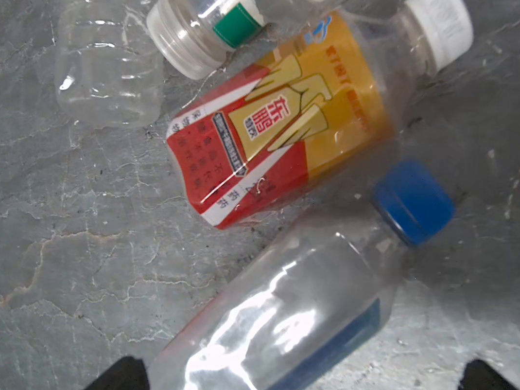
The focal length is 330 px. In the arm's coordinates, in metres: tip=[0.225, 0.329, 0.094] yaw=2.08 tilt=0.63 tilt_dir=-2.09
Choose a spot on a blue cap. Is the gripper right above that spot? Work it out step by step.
Blue cap: pixel (412, 201)
Spot straight below the gripper: (334, 326)
Gap right in the picture ~ 0.031 m
Gap up in the picture ~ 0.047 m
Picture right, in the arm's axes = (cos(yaw), sin(yaw)) = (cos(2.08), sin(2.08)) = (-0.487, 0.873)
Picture up, in the arm's axes = (-sin(yaw), cos(yaw)) = (-0.873, -0.487)
Move = gap right * picture right + gap up * picture up = 0.031 * (-0.487, 0.873) + 0.047 * (-0.873, -0.487) = (-0.056, 0.004) m
Goal = tip + move = (0.225, 0.329) + (-0.056, 0.004) = (0.169, 0.333) m
Length of the move = sqrt((-0.056)**2 + 0.004**2) = 0.056 m
Lined up (within 0.02 m)? 0.056 >= 0.02, so no
